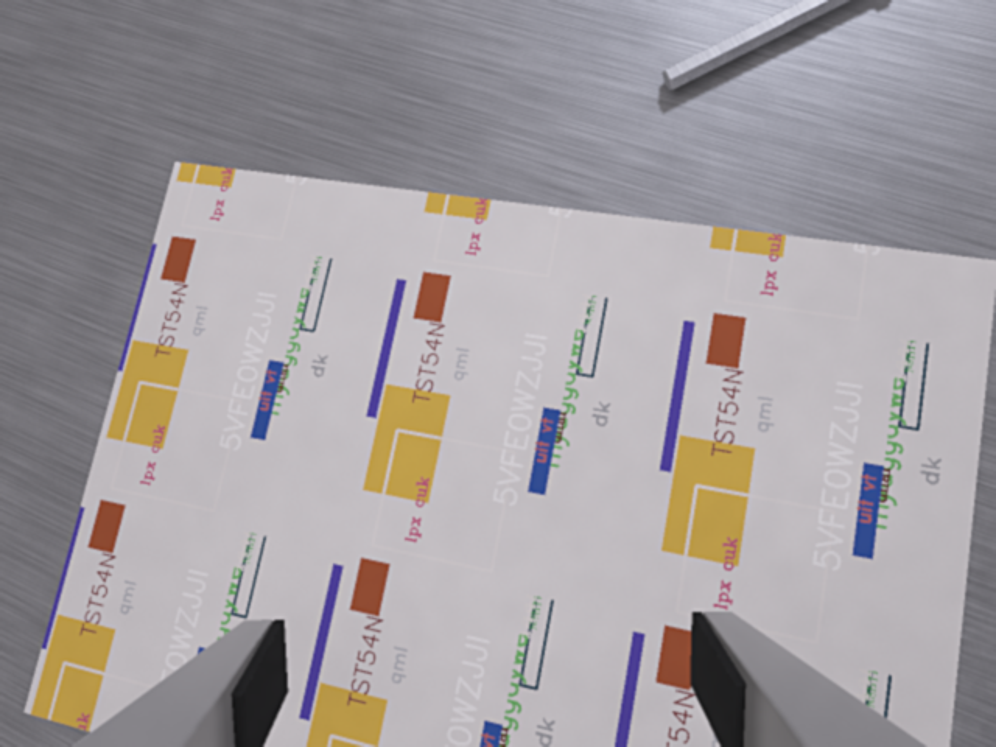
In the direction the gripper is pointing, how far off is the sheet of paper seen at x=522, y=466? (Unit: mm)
112 mm

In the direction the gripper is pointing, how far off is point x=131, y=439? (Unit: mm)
142 mm

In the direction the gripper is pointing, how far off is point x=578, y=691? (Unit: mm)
86 mm

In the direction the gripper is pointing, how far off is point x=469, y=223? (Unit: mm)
144 mm

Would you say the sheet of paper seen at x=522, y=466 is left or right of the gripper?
Right

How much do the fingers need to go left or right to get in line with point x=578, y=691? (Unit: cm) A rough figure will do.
Right 3 cm

